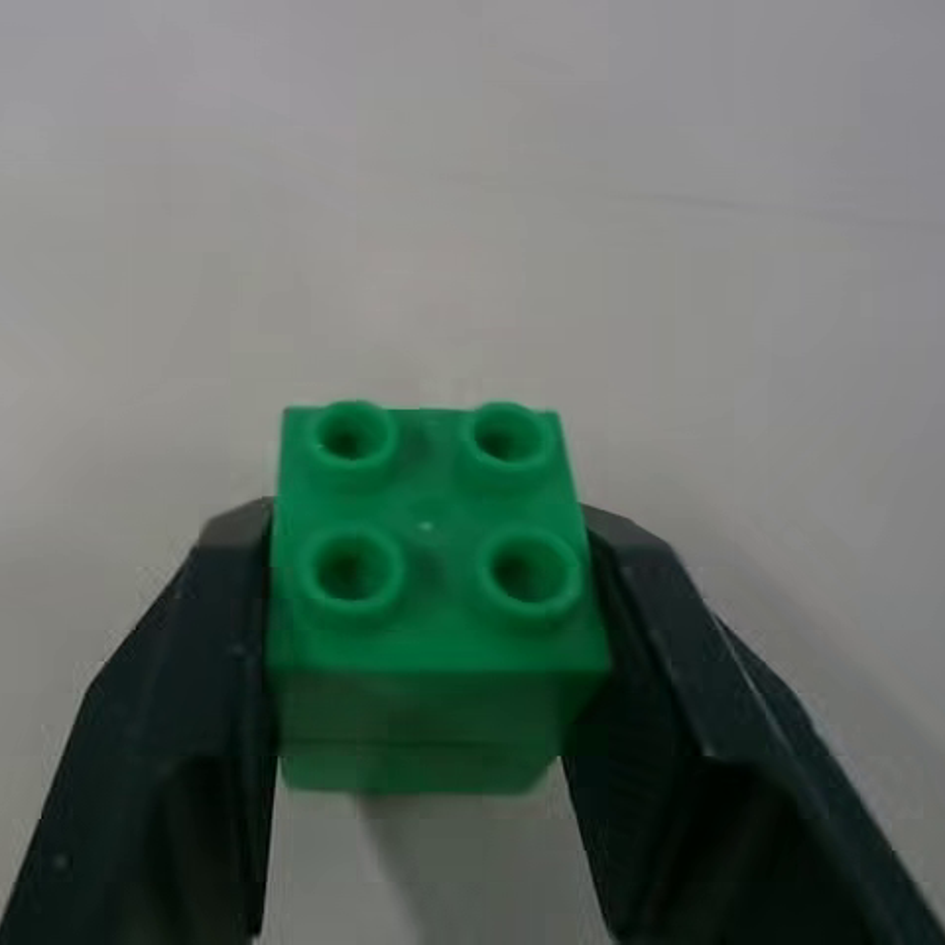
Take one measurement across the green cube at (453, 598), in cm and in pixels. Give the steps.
True size ≈ 3.0 cm
Opposite edges: (272, 598), (595, 598)
Size in pixels = 595 − 272 = 323 px
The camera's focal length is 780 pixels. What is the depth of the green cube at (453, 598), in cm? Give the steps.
Depth = focal length × true size ÷ size in pixels = 780 × 3.0 ÷ 323 = 7.2 cm
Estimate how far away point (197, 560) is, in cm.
7.4
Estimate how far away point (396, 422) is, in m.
0.08
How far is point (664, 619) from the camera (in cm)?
6.6
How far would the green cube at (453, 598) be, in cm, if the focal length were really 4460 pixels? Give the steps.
Depth = focal length × true size ÷ size in pixels = 4460 × 3.0 ÷ 323 = 41.4 cm
